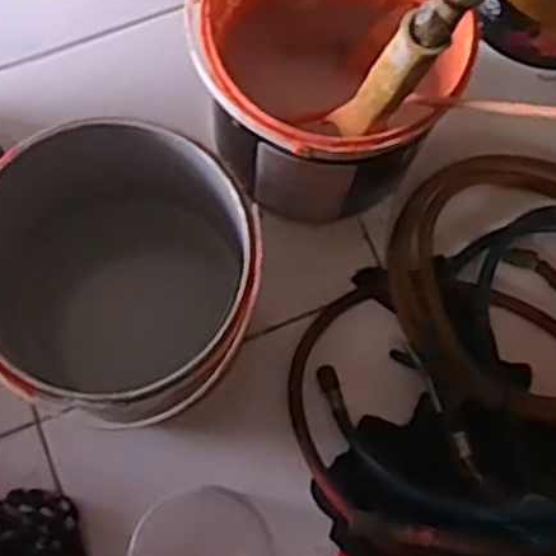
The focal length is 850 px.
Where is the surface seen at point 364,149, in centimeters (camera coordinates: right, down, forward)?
(5.5, -8.2, 53.9)

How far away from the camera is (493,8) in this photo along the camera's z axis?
698mm

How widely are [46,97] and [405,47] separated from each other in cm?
35.0

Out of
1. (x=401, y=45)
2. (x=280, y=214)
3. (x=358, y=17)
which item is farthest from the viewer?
(x=280, y=214)

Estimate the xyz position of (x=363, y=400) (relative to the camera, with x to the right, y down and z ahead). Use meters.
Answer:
(0.066, 0.094, 0.663)

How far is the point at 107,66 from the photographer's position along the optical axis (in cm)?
71.6

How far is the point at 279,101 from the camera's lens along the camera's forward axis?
682 mm

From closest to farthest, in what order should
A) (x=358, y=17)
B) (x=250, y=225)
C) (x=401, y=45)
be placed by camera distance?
(x=401, y=45)
(x=250, y=225)
(x=358, y=17)

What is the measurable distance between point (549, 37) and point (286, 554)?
0.45 meters

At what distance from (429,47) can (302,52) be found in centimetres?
22.0

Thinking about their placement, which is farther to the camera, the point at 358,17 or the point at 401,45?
the point at 358,17

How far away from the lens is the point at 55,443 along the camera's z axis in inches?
25.77

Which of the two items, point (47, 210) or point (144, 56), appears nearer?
point (47, 210)

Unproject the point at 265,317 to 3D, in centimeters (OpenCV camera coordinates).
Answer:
(-1.1, 3.1, 68.3)

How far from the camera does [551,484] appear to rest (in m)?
0.60

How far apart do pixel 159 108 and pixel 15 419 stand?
284 millimetres

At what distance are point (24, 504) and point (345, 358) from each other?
0.26 meters

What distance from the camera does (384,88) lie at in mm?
493

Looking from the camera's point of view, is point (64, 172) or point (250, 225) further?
point (64, 172)

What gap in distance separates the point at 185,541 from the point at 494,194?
381 millimetres

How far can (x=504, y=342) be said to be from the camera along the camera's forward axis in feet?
2.22

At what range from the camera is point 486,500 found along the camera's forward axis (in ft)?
1.93

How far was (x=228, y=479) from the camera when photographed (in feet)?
2.15
